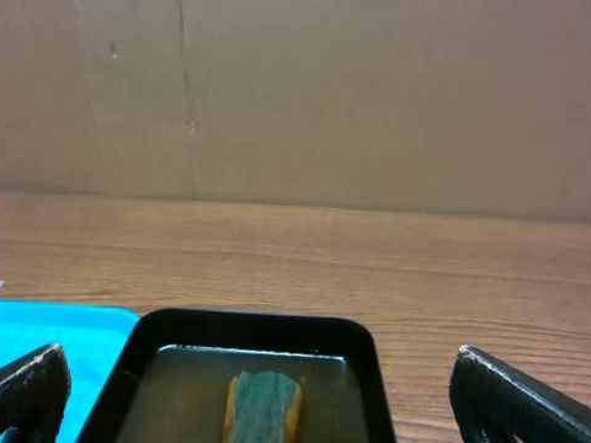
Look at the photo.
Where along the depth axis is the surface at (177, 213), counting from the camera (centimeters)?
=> Approximately 59.6 centimeters.
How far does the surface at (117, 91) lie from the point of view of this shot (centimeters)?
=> Its depth is about 56.7 centimeters.
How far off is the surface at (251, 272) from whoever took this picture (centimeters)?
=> Its depth is about 46.2 centimeters.
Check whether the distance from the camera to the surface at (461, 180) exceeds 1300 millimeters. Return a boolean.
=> False
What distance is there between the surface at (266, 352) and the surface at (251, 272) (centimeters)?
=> Around 13.6 centimeters, point to point.
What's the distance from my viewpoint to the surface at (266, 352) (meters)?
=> 0.339 meters, roughly.
